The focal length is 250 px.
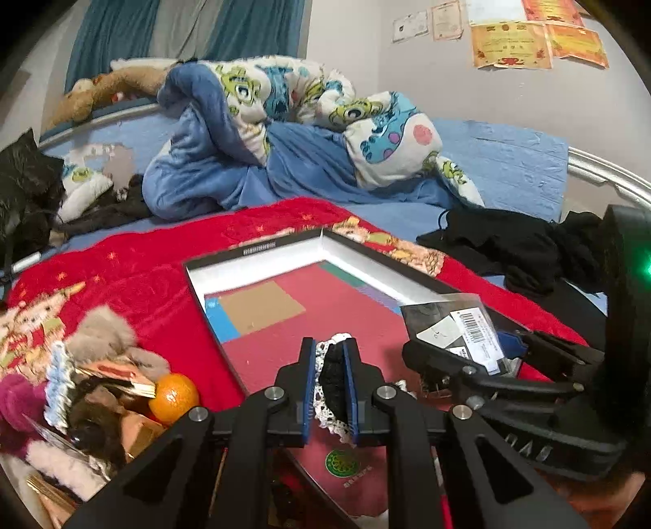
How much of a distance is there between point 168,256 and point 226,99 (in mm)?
482

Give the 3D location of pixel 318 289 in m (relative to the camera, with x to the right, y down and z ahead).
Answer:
(-0.009, 0.012, 0.280)

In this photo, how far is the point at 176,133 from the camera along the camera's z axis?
0.560 metres

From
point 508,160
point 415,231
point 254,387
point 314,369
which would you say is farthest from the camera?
point 508,160

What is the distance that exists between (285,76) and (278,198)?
546 millimetres

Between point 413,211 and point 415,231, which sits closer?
point 415,231

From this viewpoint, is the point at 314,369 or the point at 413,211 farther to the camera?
the point at 413,211

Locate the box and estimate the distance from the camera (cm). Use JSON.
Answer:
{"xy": [261, 260], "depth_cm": 31.6}

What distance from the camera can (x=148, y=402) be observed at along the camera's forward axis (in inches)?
4.63

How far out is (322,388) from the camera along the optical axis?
105mm

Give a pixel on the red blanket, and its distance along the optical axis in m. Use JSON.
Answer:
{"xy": [155, 260], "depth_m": 0.356}

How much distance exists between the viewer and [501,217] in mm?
411

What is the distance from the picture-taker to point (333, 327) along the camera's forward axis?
0.736 ft

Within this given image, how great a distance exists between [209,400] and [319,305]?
0.142 m

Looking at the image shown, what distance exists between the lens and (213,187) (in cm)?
63.1

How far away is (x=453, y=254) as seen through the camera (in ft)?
1.339

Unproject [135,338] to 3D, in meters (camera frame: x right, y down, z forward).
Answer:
(-0.172, 0.053, 0.171)

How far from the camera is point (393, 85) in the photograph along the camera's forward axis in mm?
1018

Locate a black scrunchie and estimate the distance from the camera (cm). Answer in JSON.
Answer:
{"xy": [335, 366], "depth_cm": 11.0}

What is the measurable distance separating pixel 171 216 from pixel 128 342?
1.768 feet
